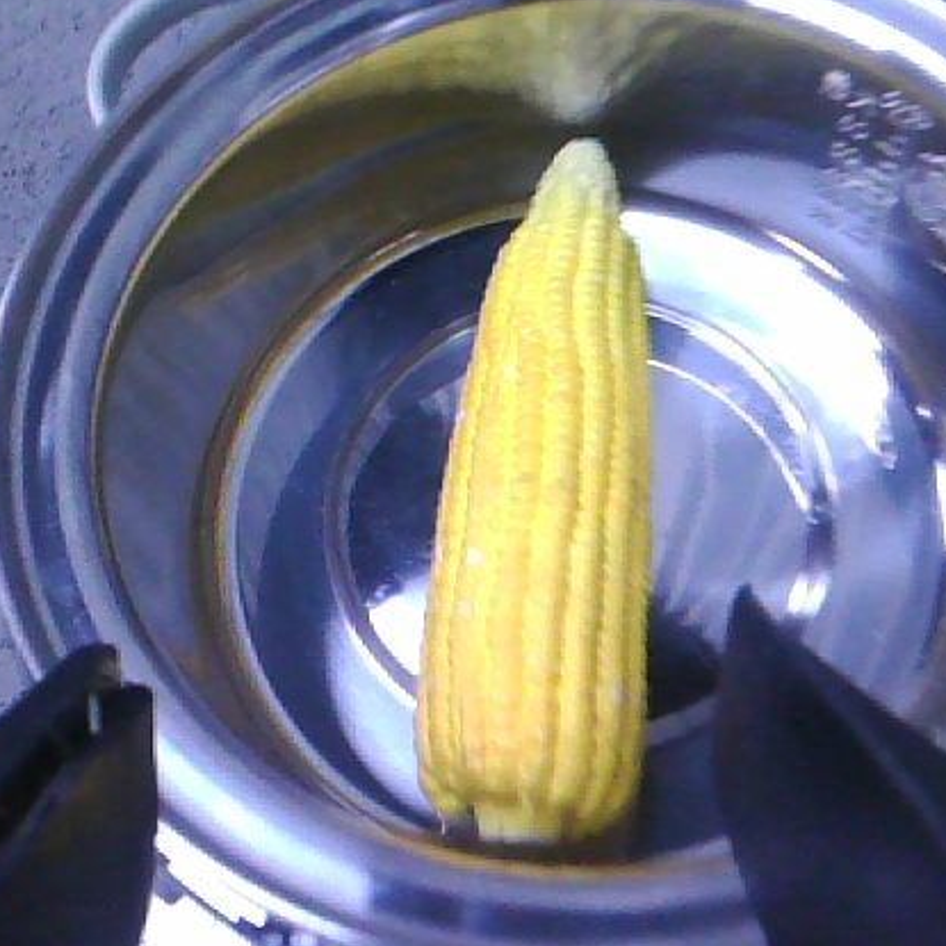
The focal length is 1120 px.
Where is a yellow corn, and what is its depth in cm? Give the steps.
Pixel: (552, 509)
Edge pixels: (443, 487), (650, 494)
Span in pixels = √((650 − 443)² + (494 − 487)²) = 207 px
Actual span ≈ 4.6 cm
Depth = focal length × actual span / span in pixels = 1120 × 4.6 / 207 = 24.9 cm
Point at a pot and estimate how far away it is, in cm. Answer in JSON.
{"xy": [140, 233], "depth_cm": 25.8}
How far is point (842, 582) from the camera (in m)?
0.271
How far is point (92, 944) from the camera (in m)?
0.099
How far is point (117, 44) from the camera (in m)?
0.292
